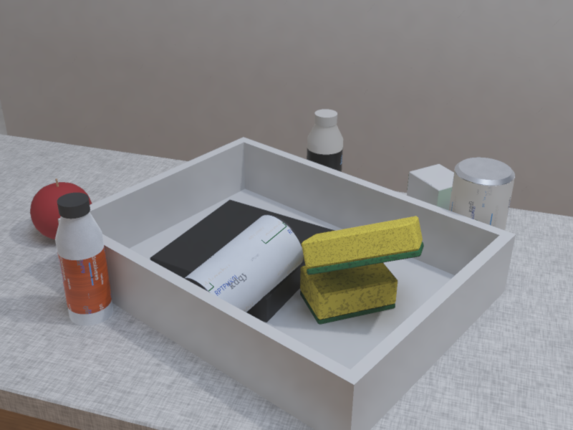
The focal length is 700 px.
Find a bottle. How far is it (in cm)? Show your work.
Location: (82, 261)
Edge pixels: (71, 192), (93, 325)
Apparent size = sqrt((93 - 71)^2 + (325 - 192)^2) = 135 px
Actual size ≈ 14.3 cm
Depth = focal length * actual size / apparent size = 700 * 14.3 / 135 = 74.1 cm
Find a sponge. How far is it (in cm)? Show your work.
Location: (348, 292)
Edge pixels: (301, 295), (396, 292)
Apparent size = sqrt((396 - 301)^2 + (295 - 292)^2) = 95 px
Actual size ≈ 10.2 cm
Depth = focal length * actual size / apparent size = 700 * 10.2 / 95 = 75.2 cm
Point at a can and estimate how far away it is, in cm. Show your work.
Location: (251, 263)
Edge pixels: (229, 242), (268, 291)
Apparent size = sqrt((268 - 229)^2 + (291 - 242)^2) = 63 px
Actual size ≈ 6.4 cm
Depth = focal length * actual size / apparent size = 700 * 6.4 / 63 = 71.1 cm
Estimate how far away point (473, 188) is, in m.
0.77
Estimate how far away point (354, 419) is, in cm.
57.6
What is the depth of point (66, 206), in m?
0.67
